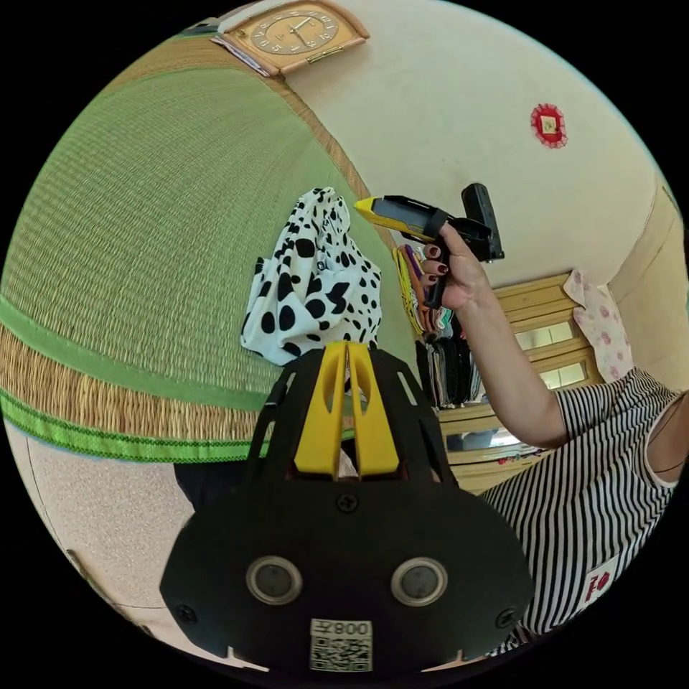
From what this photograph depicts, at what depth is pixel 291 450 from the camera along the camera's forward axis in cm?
6.6

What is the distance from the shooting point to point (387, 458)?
0.211ft

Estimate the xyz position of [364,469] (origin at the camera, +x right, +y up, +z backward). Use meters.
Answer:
(0.006, -0.040, -0.062)

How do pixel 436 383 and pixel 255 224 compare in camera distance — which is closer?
pixel 255 224

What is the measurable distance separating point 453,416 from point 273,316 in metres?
1.687

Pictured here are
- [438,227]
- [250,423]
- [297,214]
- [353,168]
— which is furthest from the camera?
[353,168]

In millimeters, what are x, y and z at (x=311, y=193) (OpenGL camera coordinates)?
(-60, 265, -279)

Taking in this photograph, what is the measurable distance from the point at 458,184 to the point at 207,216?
43.29 inches

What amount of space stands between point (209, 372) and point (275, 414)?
86 mm

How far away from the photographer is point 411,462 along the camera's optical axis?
0.203 ft

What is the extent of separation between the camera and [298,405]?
8.2cm

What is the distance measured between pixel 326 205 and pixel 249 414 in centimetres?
35.0

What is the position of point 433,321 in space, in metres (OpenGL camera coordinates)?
(0.434, 0.150, -0.965)

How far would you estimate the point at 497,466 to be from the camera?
114.8 centimetres

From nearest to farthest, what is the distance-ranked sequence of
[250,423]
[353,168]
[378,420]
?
[378,420]
[250,423]
[353,168]

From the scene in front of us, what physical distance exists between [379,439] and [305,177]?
459 millimetres

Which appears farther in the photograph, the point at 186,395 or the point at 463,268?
the point at 463,268

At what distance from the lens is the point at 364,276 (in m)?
0.402

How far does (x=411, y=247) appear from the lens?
945mm

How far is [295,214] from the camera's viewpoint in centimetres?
24.7

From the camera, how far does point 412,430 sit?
2.87 inches

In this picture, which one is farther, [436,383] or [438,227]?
[436,383]
